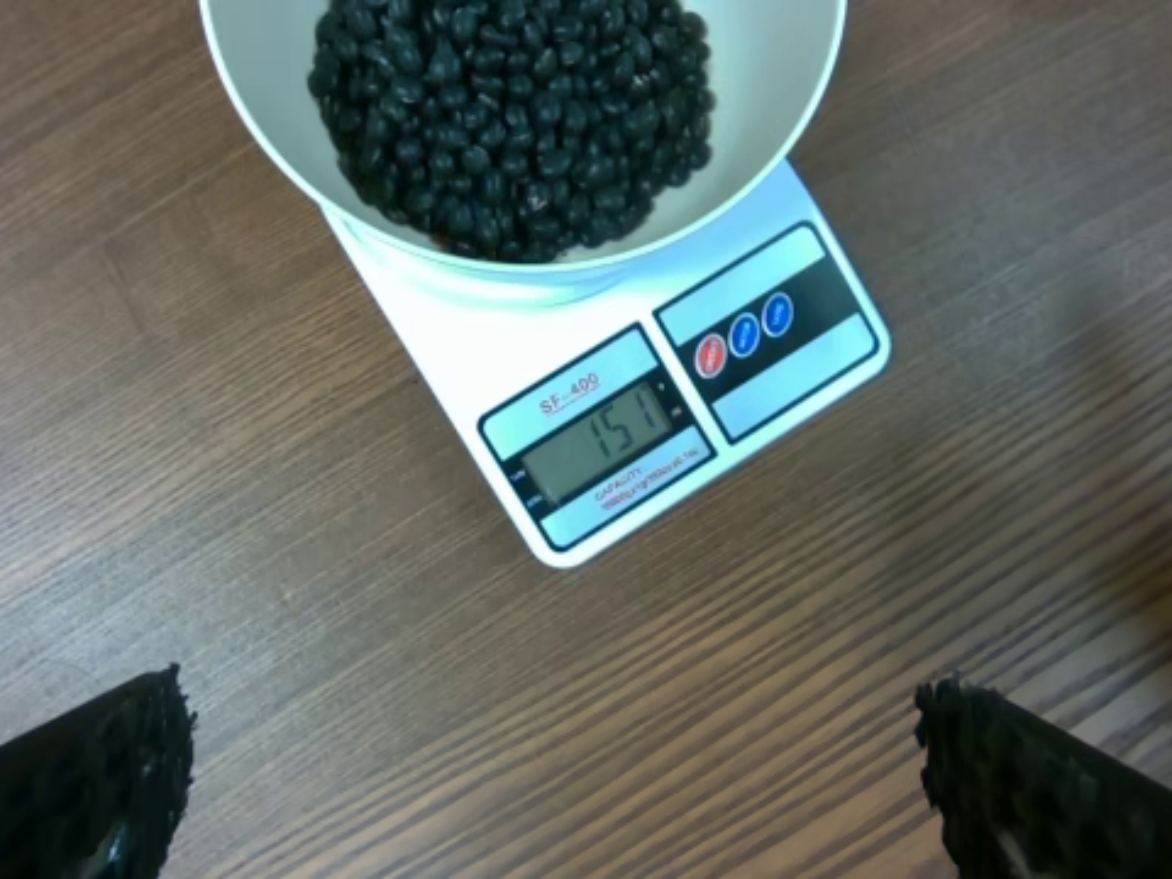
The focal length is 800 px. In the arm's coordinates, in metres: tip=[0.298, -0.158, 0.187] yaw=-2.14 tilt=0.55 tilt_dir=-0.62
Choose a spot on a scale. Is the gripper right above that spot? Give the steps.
Scale: at (614, 391)
Where the gripper would land: (557, 584)
Offset right in the image ~ 0.019 m
Offset up in the image ~ 0.068 m
Image right, in the arm's axes = (cos(yaw), sin(yaw)) = (cos(-2.14), sin(-2.14)) = (-0.539, -0.842)
Image up, in the arm's axes = (-sin(yaw), cos(yaw)) = (0.842, -0.539)
Move = offset right * image right + offset up * image up = 0.019 * (-0.539, -0.842) + 0.068 * (0.842, -0.539) = (0.047, -0.053) m
Goal = tip + move = (0.298, -0.158) + (0.047, -0.053) = (0.345, -0.211) m
Length of the move = sqrt(0.047**2 + (-0.053)**2) = 0.071 m
Lined up (within 0.02 m)? 0.071 >= 0.02, so no
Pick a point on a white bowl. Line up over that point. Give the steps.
White bowl: at (772, 37)
Where the gripper would land: (557, 584)
Offset right in the image ~ 0.063 m
Offset up in the image ~ 0.169 m
Image right, in the arm's axes = (cos(yaw), sin(yaw)) = (cos(-2.14), sin(-2.14)) = (-0.539, -0.842)
Image up, in the arm's axes = (-sin(yaw), cos(yaw)) = (0.842, -0.539)
Move = offset right * image right + offset up * image up = 0.063 * (-0.539, -0.842) + 0.169 * (0.842, -0.539) = (0.108, -0.144) m
Goal = tip + move = (0.298, -0.158) + (0.108, -0.144) = (0.406, -0.302) m
Length of the move = sqrt(0.108**2 + (-0.144)**2) = 0.180 m
Lined up to begin with (within 0.02 m)? 0.180 >= 0.02, so no
